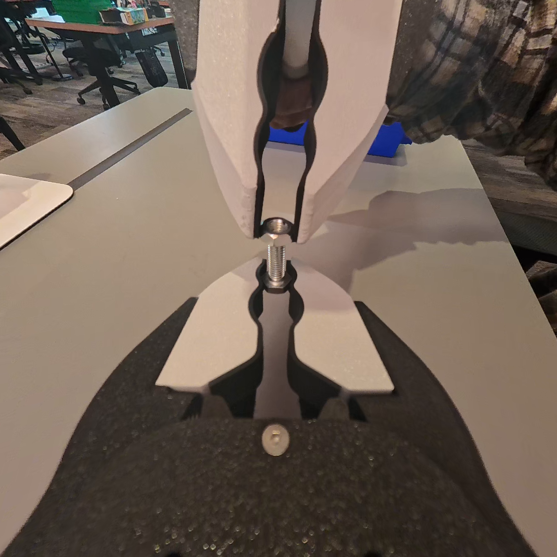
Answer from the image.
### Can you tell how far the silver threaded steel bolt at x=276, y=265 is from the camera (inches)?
4.3 inches.

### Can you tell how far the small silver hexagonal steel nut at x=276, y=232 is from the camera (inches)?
3.9 inches.

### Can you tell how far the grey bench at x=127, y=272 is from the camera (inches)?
9.6 inches.

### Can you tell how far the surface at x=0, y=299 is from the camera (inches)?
8.7 inches.

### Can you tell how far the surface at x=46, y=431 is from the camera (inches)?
6.2 inches.

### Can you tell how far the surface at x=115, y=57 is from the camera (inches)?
90.6 inches.

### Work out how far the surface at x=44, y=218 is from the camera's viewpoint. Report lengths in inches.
Close to 11.6 inches.

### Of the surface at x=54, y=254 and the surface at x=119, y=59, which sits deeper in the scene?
That's the surface at x=119, y=59.

